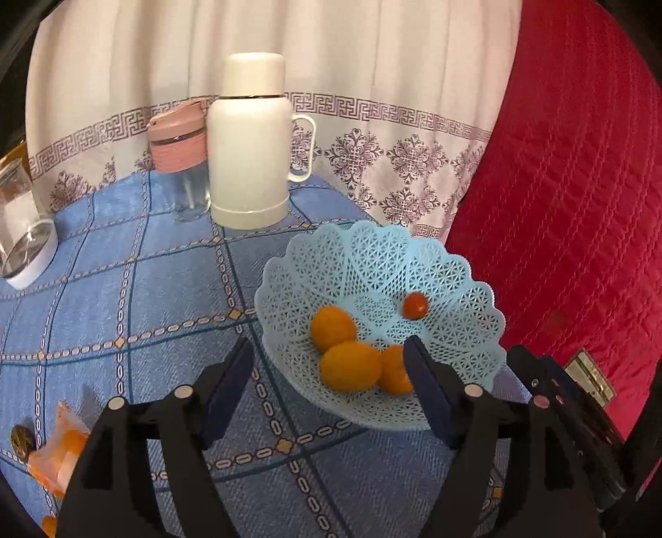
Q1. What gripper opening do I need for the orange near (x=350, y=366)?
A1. 4.3 centimetres.

